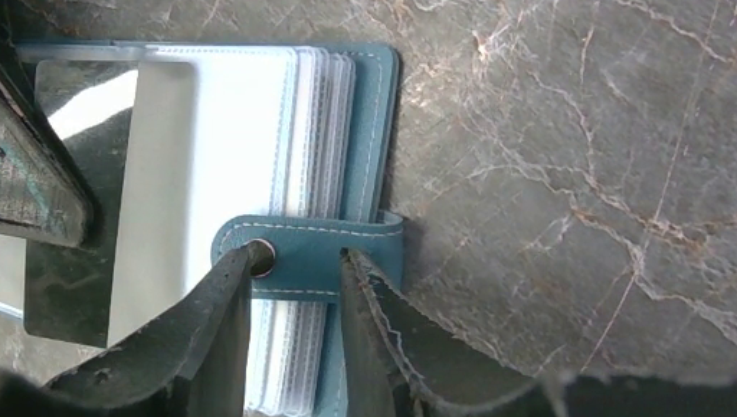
Is it more than 10 centimetres from the camera to the point at (291, 321)? (Y/N)
=> Y.
Depth order question: does the point at (566, 266) come after the point at (396, 355) going away from the camera? (Y/N)
=> Y.
distance from the point at (451, 29) to the point at (256, 140)? A rough figure will do. Write numbers in words.
=> Six centimetres.
Estimate how far from the lens the point at (636, 128) is. A rough figure will do. Write numbers in words.
=> Fourteen centimetres.
Camera-to-point at (256, 140) range? A rough figure will do. Write numbers in words.
=> Sixteen centimetres.
Range to the point at (16, 147)? A rough figure will do. Write numbers in words.
=> Seventeen centimetres.
Could you work out the distance between the point at (566, 266) and the point at (16, 147)? A rough figure will do. Write numbers in words.
=> Fifteen centimetres.
What's the z-distance of the point at (451, 29) from the camera? A rough figure will do. Write numbers in words.
=> Fifteen centimetres.
